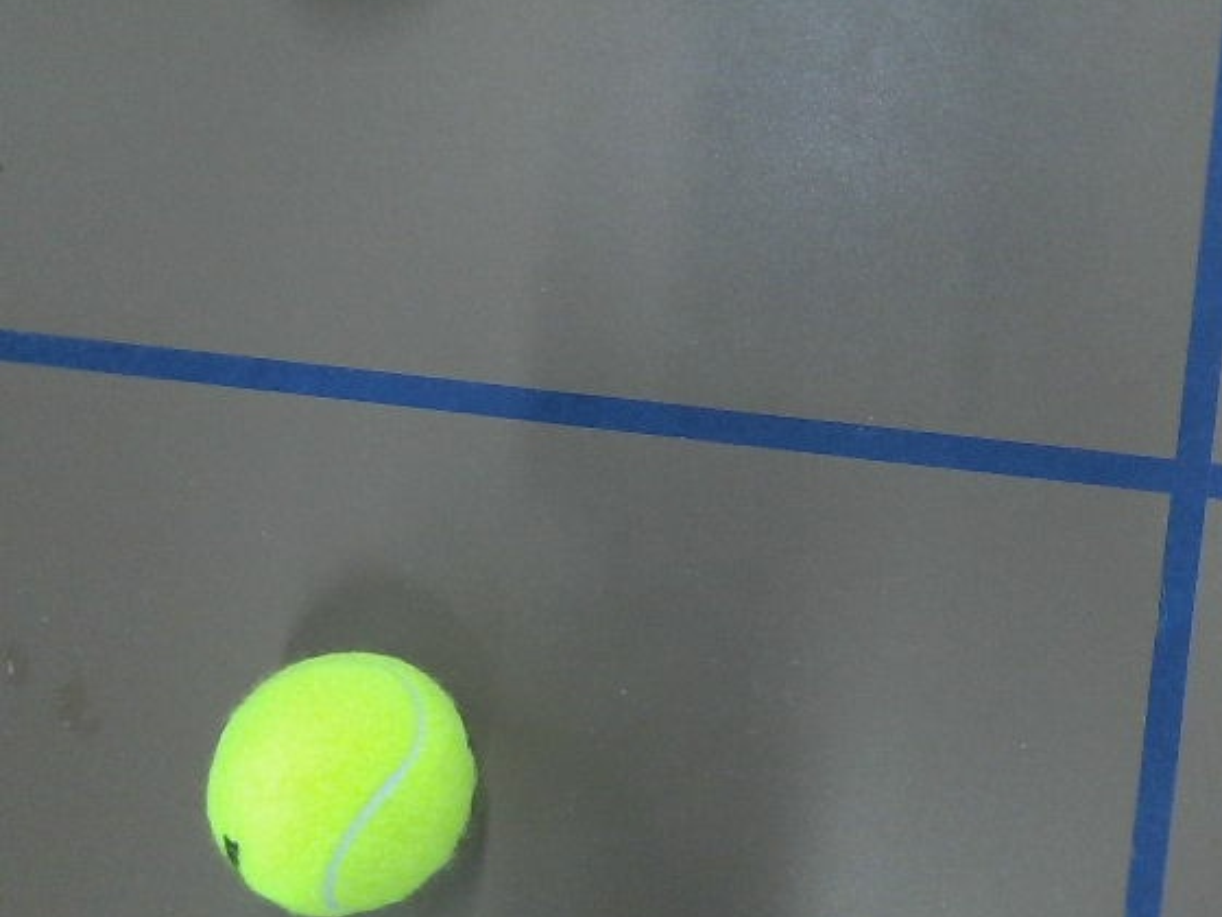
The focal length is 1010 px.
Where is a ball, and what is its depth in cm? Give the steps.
Pixel: (341, 773)
Edge pixels: (306, 659), (373, 906)
Apparent span = sqrt((373 - 306)**2 + (906 - 659)**2) = 256 px
True span ~ 6.6 cm
Distance = focal length * true span / apparent span = 1010 * 6.6 / 256 = 26.0 cm
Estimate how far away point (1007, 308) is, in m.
0.30
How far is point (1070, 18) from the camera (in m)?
0.30
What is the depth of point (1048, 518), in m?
0.30
